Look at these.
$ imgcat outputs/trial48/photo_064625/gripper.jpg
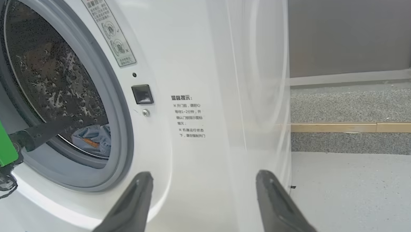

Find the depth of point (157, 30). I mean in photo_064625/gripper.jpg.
9.4 in
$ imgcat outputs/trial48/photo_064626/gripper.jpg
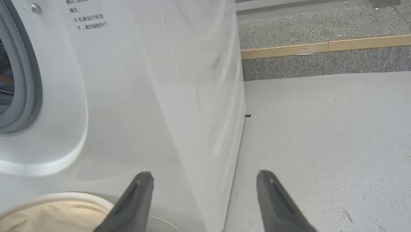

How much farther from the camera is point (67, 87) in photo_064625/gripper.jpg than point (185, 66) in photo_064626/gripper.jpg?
7.0 in
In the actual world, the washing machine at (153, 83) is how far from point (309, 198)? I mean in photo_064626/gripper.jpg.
18.0 in
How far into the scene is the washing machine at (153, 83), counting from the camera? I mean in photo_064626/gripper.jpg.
9.8 in
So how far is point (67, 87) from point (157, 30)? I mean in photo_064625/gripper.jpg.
13.4 in
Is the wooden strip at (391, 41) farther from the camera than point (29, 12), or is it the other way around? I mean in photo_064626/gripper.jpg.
the wooden strip at (391, 41)
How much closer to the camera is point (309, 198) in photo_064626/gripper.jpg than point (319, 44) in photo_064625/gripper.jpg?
19.9 in
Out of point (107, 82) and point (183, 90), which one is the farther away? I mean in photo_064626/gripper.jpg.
point (183, 90)
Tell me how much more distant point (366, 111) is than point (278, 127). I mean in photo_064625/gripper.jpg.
14.4 in
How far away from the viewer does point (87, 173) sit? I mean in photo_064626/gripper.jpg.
14.6 in
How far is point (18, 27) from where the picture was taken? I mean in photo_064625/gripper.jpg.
18.1 in
